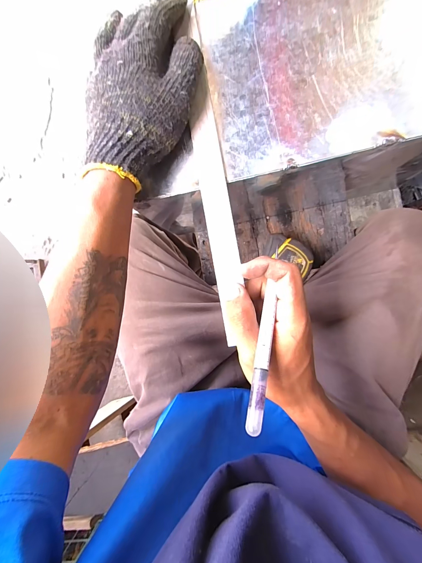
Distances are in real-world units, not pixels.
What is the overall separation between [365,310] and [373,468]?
0.577 ft

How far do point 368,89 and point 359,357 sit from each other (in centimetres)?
29.8

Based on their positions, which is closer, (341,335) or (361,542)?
(361,542)

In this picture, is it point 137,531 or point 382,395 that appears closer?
point 137,531

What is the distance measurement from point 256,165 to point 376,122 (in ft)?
0.358

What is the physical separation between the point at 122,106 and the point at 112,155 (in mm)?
42

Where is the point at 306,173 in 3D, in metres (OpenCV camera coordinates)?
(0.150, -0.169, 0.407)

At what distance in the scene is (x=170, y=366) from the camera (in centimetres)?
38.4

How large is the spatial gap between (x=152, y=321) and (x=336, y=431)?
0.822 feet

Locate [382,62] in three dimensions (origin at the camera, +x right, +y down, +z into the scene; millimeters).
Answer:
(151, -192, 227)

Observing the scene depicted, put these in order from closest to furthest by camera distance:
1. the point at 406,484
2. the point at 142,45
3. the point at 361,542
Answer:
the point at 361,542
the point at 142,45
the point at 406,484

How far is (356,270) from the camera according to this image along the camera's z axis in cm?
34.7

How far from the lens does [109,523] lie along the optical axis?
17.9 centimetres

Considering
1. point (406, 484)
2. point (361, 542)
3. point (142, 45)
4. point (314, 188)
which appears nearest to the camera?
point (361, 542)

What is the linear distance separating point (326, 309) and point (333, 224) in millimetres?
145

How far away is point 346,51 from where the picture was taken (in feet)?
0.763

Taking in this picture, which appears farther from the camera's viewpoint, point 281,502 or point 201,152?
point 201,152

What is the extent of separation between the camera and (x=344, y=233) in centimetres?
40.5

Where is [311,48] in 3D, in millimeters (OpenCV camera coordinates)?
(93, -214, 237)

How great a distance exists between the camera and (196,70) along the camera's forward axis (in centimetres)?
23.1

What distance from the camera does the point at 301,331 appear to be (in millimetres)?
213

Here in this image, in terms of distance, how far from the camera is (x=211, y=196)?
250mm

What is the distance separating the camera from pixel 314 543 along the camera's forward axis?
168mm
